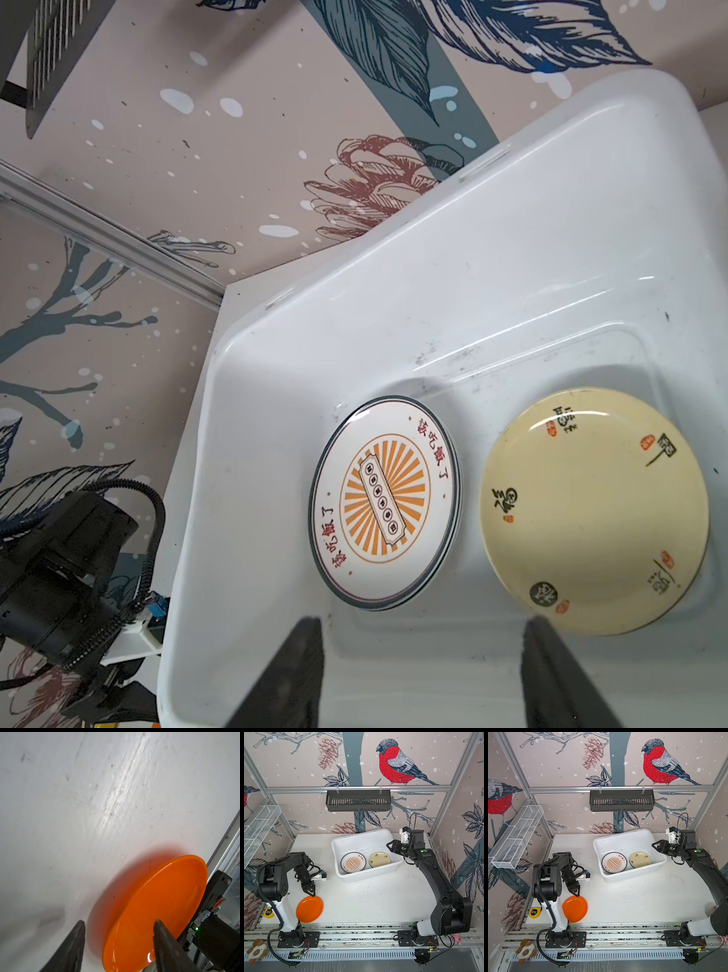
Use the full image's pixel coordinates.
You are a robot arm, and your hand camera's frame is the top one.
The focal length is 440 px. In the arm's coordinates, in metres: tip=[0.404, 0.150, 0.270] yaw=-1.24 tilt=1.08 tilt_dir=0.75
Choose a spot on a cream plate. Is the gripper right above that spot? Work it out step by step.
Cream plate: at (594, 510)
Spot straight below the gripper: (664, 627)
Error right in the image ≈ -0.025 m
Error up in the image ≈ 0.069 m
Image right, in the arm's axes = (cos(yaw), sin(yaw)) = (cos(-1.24), sin(-1.24)) = (0.325, -0.946)
Image up, in the arm's axes = (-sin(yaw), cos(yaw)) = (0.946, 0.325)
Move = error right · image right + error up · image up = -0.025 · (0.325, -0.946) + 0.069 · (0.946, 0.325) = (0.057, 0.046) m
Goal = tip + move = (0.404, 0.150) + (0.057, 0.046) = (0.461, 0.196) m
Distance to move = √(0.057² + 0.046²) = 0.073 m
Lined up (within 0.02 m)? 0.073 ≥ 0.02, so no
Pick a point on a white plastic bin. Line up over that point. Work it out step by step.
White plastic bin: at (475, 271)
Spot straight below the gripper: (664, 627)
Error right in the image ≈ -0.063 m
Error up in the image ≈ 0.235 m
Image right, in the arm's axes = (cos(yaw), sin(yaw)) = (cos(-1.24), sin(-1.24)) = (0.325, -0.946)
Image up, in the arm's axes = (-sin(yaw), cos(yaw)) = (0.946, 0.325)
Move = error right · image right + error up · image up = -0.063 · (0.325, -0.946) + 0.235 · (0.946, 0.325) = (0.202, 0.136) m
Goal = tip + move = (0.404, 0.150) + (0.202, 0.136) = (0.606, 0.286) m
Distance to move = √(0.202² + 0.136²) = 0.244 m
Lined up already (within 0.02 m)? 0.244 ≥ 0.02, so no
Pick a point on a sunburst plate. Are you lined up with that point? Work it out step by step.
Sunburst plate: at (383, 502)
Spot straight below the gripper: (664, 627)
Error right in the image ≈ -0.214 m
Error up in the image ≈ 0.101 m
Image right, in the arm's axes = (cos(yaw), sin(yaw)) = (cos(-1.24), sin(-1.24)) = (0.325, -0.946)
Image up, in the arm's axes = (-sin(yaw), cos(yaw)) = (0.946, 0.325)
Move = error right · image right + error up · image up = -0.214 · (0.325, -0.946) + 0.101 · (0.946, 0.325) = (0.026, 0.235) m
Goal = tip + move = (0.404, 0.150) + (0.026, 0.235) = (0.430, 0.385) m
Distance to move = √(0.026² + 0.235²) = 0.236 m
Lined up (within 0.02 m)? 0.236 ≥ 0.02, so no
